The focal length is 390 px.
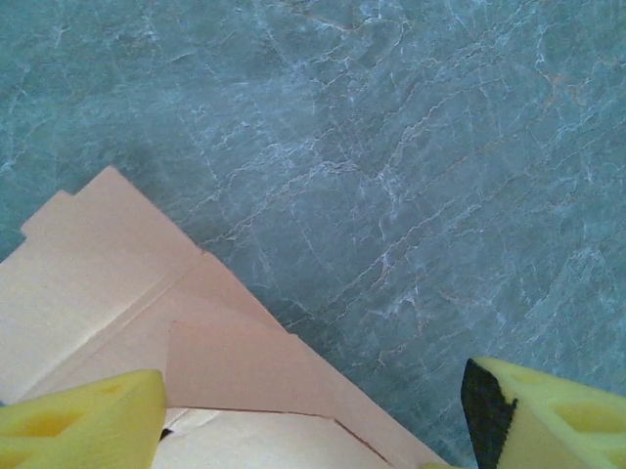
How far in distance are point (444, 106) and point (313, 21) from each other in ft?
0.291

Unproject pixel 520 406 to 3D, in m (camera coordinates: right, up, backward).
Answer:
(0.038, -0.031, -0.068)

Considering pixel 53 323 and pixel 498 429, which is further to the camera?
pixel 53 323

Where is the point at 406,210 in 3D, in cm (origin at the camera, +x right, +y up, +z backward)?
(5.5, 1.4, -21.5)

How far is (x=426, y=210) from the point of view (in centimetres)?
22.1

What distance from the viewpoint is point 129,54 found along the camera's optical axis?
0.146 meters

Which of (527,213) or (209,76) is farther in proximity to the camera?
(527,213)

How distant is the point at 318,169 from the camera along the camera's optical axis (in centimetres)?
18.7

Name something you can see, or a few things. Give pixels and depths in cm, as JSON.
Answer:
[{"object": "salmon-pink paper box", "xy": [118, 283], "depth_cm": 15.0}]

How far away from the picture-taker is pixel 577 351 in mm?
315

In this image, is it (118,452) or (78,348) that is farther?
(78,348)

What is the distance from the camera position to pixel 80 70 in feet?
0.458

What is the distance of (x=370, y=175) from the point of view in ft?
0.660

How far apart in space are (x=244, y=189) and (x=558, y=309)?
265mm

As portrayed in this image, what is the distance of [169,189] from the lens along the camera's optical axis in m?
0.159

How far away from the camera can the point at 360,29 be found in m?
0.187

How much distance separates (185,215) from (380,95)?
114mm

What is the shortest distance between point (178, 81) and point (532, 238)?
247 millimetres
